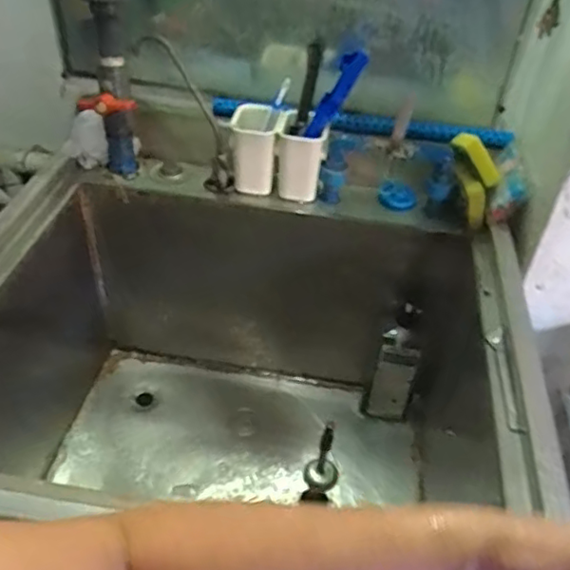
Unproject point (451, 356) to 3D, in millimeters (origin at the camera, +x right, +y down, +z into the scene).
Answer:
(274, 118, 1010)

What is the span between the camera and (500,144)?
40.25 inches

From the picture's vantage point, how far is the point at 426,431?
1123 millimetres

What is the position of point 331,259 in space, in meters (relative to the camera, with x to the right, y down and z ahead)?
(0.087, -0.047, 1.157)

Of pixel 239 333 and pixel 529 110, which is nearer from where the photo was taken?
pixel 529 110

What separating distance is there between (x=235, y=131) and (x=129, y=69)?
21.1 cm

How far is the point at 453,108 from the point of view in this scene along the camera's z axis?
3.370ft

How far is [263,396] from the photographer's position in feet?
3.810

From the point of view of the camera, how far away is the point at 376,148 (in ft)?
3.086

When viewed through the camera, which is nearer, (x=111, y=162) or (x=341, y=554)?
(x=341, y=554)

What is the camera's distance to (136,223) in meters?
1.079

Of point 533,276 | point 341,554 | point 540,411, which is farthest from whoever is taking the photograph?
point 533,276

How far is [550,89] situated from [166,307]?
788 millimetres

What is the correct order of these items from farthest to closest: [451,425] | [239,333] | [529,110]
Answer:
[239,333] > [451,425] > [529,110]

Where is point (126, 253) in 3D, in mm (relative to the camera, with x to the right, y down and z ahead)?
(-291, -58, 1135)

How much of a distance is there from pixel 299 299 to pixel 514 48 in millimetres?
579

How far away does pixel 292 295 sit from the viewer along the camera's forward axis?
122.4 cm

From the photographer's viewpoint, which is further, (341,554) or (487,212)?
(487,212)

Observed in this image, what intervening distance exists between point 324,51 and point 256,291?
457 mm

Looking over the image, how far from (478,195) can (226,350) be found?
627mm

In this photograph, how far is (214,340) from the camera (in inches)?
51.05

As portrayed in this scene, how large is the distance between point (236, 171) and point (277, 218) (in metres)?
0.132

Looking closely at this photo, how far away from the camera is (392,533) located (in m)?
0.344
